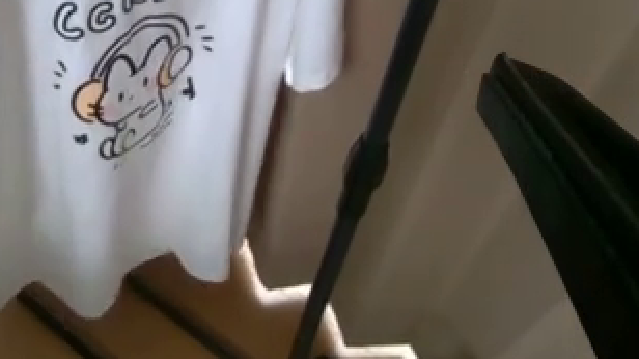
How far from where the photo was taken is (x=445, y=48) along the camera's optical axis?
0.758m

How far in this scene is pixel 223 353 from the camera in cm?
126.4

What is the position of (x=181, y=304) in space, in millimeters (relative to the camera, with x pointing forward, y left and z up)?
(1312, 273, -245)

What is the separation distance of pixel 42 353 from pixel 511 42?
97.1cm

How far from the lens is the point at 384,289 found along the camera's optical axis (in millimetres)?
1178

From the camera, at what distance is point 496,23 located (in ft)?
2.288

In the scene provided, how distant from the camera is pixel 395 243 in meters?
1.065

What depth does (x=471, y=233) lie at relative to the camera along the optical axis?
992 millimetres

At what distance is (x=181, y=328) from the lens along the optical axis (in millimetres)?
1284

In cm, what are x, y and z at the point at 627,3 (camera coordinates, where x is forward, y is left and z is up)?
(62.1, -26.4, 15.5)

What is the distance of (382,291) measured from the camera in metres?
1.186

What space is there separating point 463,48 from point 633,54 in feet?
0.529

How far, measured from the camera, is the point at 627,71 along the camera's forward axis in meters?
0.670

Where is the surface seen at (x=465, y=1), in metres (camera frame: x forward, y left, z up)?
(0.702, -0.146, 0.182)
